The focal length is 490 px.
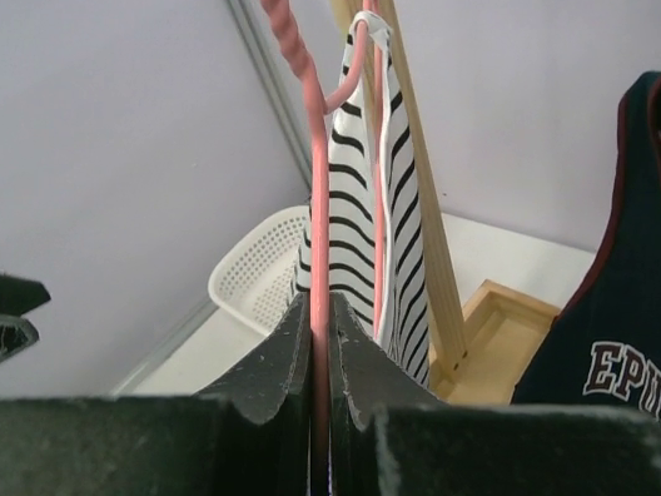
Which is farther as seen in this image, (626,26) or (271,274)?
(271,274)

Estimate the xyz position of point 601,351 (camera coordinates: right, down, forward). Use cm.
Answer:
(24.5, 9.3, 44.1)

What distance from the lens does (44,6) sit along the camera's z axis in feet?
2.159

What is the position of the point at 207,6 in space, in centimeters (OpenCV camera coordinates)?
(-20.9, -40.8, 81.6)

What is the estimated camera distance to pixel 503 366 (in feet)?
2.095

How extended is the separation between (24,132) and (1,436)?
79.7cm

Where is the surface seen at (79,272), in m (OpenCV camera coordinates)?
(-0.414, 0.040, 0.809)

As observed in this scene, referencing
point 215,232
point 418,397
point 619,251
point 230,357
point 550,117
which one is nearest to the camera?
point 418,397

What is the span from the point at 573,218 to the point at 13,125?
81.1 cm

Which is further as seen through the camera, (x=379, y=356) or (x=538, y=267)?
(x=538, y=267)

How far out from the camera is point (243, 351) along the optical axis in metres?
0.801

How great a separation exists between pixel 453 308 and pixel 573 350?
0.144 m

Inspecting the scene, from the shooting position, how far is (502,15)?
572 mm

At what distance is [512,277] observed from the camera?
741 mm

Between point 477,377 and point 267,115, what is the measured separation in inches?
24.78

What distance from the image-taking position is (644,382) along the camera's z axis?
411 millimetres

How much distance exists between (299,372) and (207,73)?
2.821ft

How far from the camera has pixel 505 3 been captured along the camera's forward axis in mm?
559

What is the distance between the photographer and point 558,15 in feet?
1.737

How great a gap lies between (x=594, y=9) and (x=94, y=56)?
2.191 feet

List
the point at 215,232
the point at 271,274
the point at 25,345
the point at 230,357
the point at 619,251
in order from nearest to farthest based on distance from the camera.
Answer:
the point at 25,345, the point at 619,251, the point at 230,357, the point at 271,274, the point at 215,232

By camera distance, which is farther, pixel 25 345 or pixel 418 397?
pixel 25 345

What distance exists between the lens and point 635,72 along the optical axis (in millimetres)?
518
